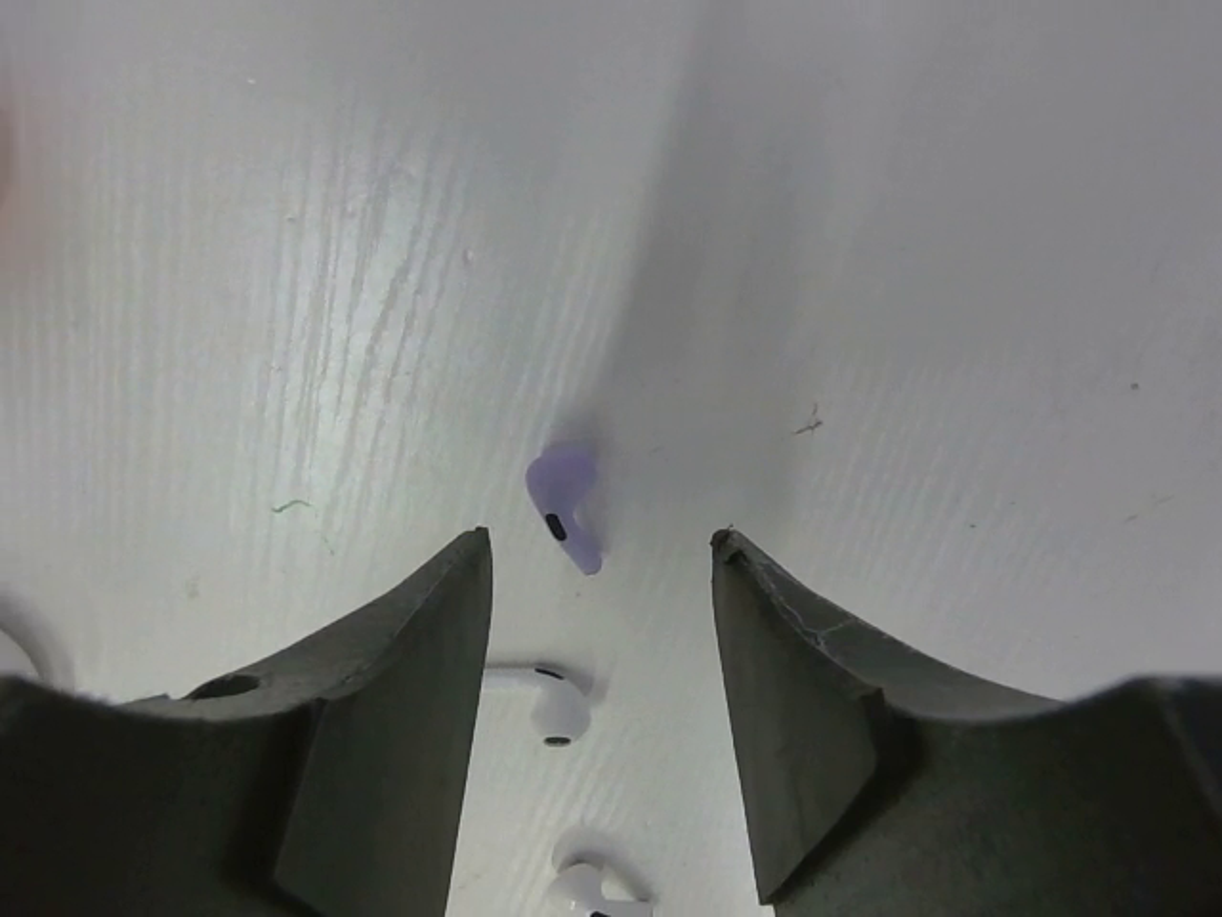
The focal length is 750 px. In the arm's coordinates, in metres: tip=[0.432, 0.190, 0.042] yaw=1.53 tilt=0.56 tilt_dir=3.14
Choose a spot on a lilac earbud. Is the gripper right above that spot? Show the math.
Lilac earbud: at (562, 476)
Going straight down, the gripper lands at: (605, 491)
Error right in the picture ≈ -0.010 m
Error up in the picture ≈ 0.004 m
Picture right, in the arm's axes = (cos(yaw), sin(yaw)) = (cos(1.53), sin(1.53)) = (0.041, 0.999)
Picture up, in the arm's axes = (-sin(yaw), cos(yaw)) = (-0.999, 0.041)
Move = error right × picture right + error up × picture up = -0.010 × (0.041, 0.999) + 0.004 × (-0.999, 0.041) = (-0.004, -0.010) m
New position = tip + move = (0.432, 0.190) + (-0.004, -0.010) = (0.428, 0.180) m
Length of the move = √((-0.004)² + (-0.010)²) = 0.011 m
Lined up (within 0.02 m)? 0.011 < 0.02, so yes
